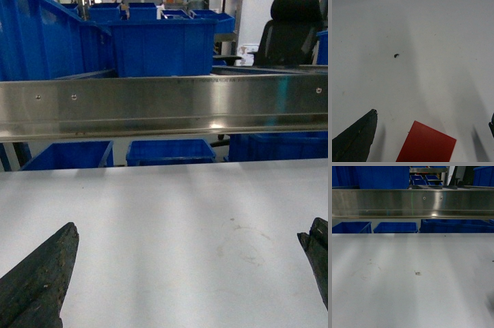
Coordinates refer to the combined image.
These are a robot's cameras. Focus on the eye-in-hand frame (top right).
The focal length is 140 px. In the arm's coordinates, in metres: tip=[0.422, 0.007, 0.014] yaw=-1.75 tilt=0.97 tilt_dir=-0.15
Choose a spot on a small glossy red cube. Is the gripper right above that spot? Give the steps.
Small glossy red cube: at (426, 144)
Spot straight below the gripper: (432, 123)
Error right in the image ~ -0.005 m
Error up in the image ~ -0.020 m
Image right, in the arm's axes = (cos(yaw), sin(yaw)) = (cos(-1.75), sin(-1.75)) = (-0.178, -0.984)
Image up, in the arm's axes = (-sin(yaw), cos(yaw)) = (0.984, -0.178)
Move = error right * image right + error up * image up = -0.005 * (-0.178, -0.984) + (-0.020) * (0.984, -0.178) = (-0.019, 0.008) m
Goal = tip + move = (0.422, 0.007) + (-0.019, 0.008) = (0.403, 0.015) m
Distance to move = sqrt((-0.019)**2 + 0.008**2) = 0.021 m
Lined up (within 0.02 m)? 0.021 >= 0.02, so no
